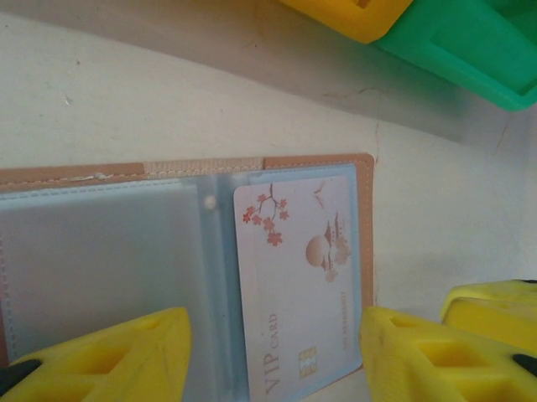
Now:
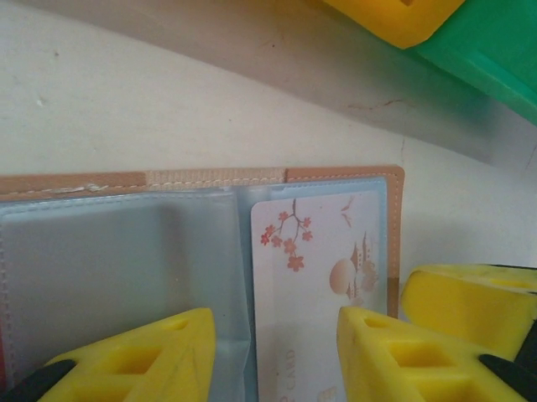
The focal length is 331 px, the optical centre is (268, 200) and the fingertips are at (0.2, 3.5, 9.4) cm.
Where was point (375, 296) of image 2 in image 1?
[349, 269]
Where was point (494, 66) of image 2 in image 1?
[449, 55]
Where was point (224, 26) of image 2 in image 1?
[213, 31]
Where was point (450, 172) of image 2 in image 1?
[423, 152]
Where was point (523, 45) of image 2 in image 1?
[472, 37]
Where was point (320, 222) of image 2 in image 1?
[295, 203]
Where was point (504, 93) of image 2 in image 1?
[463, 79]
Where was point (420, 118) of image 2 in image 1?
[392, 103]
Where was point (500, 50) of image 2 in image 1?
[452, 42]
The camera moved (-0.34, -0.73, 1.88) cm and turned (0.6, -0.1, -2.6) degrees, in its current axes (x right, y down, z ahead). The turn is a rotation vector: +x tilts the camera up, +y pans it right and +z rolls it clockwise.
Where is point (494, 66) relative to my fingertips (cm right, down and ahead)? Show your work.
Match in image 1: (449, 55)
Lens distortion: small
Corrected for the turn = (449, 55) rotated by (-0.6, 0.1, 2.6) degrees = (455, 67)
Shift in x = 455 - 494 = -39 px
Pixels from centre = 455 - 268 = 187 px
Depth = (focal length * move right - pixels from centre * move ahead) / shift = (331 * (-0.34) - 187 * 1.88) / (-39) = (-112.54 - 351.56) / (-39) = -464.1 / (-39) = 11.9 cm
Right of the camera = (x - centre x) * depth / focal length = (494 - 268) * 11.9 / 331 = 8.1 cm
Down from the camera = (y - centre y) * depth / focal length = (66 - 200) * 11.9 / 331 = -4.8 cm
Offset = (right, down, depth) - fingertips = (8.1, -4.8, 11.9) - (0.2, 3.5, 9.4) = (7.9, -8.3, 2.5) cm
Between the fingers? no
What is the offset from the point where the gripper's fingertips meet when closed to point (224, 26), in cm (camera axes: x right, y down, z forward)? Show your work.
Match in image 1: (213, 31)
Lens distortion: small
Corrected for the turn = (213, 31) rotated by (-0.6, 0.1, 2.6) degrees = (221, 33)
Shift in y = 33 - 26 = 7 px, too small to triangulate
Estimated depth: about 9.8 cm
Right of the camera = (x - centre x) * depth / focal length = (224 - 268) * 9.8 / 331 = -1.3 cm
Down from the camera = (y - centre y) * depth / focal length = (26 - 200) * 9.8 / 331 = -5.2 cm
Offset = (right, down, depth) - fingertips = (-1.3, -5.2, 9.8) - (0.2, 3.5, 9.4) = (-1.5, -8.7, 0.4) cm
Between the fingers? no
